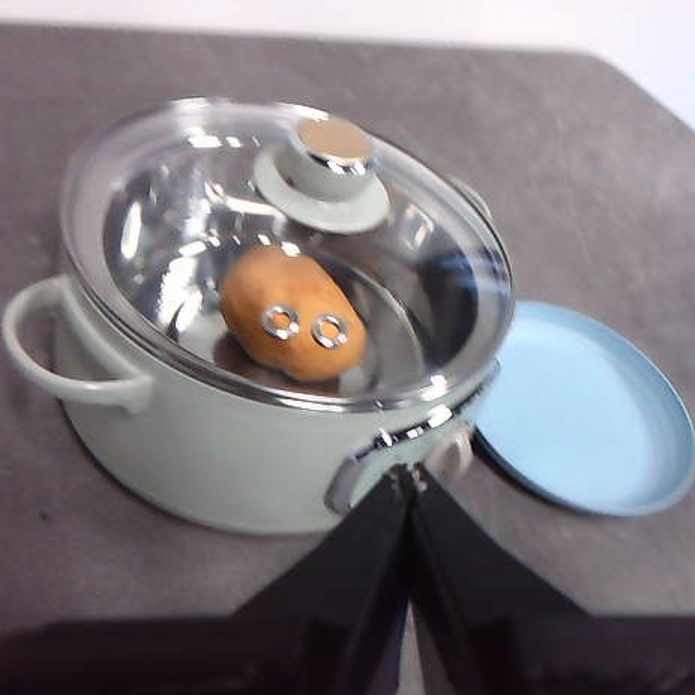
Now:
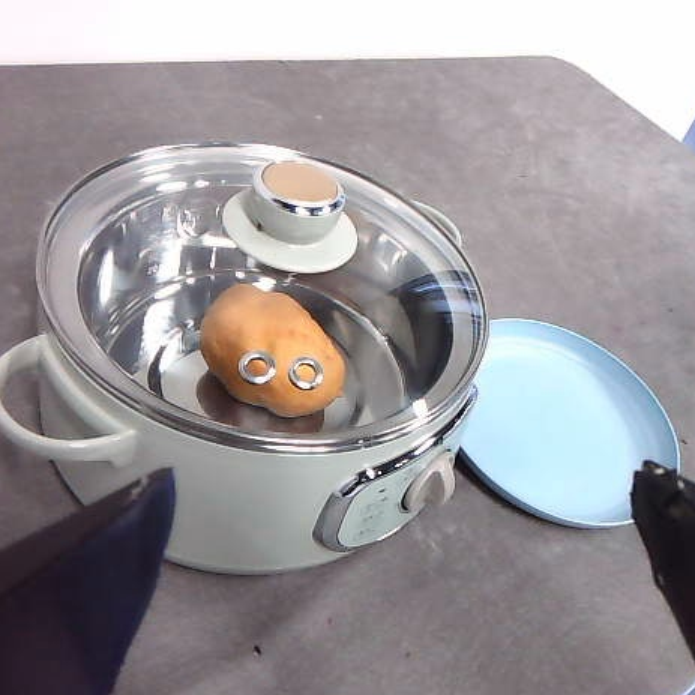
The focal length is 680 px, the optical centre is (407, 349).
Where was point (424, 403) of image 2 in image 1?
[442, 374]
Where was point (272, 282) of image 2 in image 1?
[296, 249]
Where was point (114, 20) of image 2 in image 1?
out of view
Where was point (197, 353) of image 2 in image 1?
[216, 314]
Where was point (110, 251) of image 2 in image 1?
[137, 203]
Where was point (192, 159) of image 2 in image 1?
[227, 115]
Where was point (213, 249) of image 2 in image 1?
[240, 214]
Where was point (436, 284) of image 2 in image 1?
[463, 259]
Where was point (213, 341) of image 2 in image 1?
[234, 300]
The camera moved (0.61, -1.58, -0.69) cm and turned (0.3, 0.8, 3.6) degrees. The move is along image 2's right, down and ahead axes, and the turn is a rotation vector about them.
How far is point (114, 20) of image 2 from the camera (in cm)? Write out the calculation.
Match in image 1: out of view, so can't triangulate
Depth ≈ 74.8 cm
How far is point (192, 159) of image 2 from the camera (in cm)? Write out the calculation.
Match in image 1: (227, 115)
Lens distortion: small
Without the rotation = (227, 115) rotated by (-0.3, -0.8, -3.6) degrees = (203, 130)
Disparity in y = 130 - 159 = -29 px
Pixels from centre = 130 - 349 = -219 px
Depth = (focal length × move down - pixels from centre × move ahead) / disparity = (680 × (-1.58) - (-219) × (-0.69)) / (-29) = (-1074.4 - 151.11) / (-29) = -1225.51 / (-29) = 42.3 cm
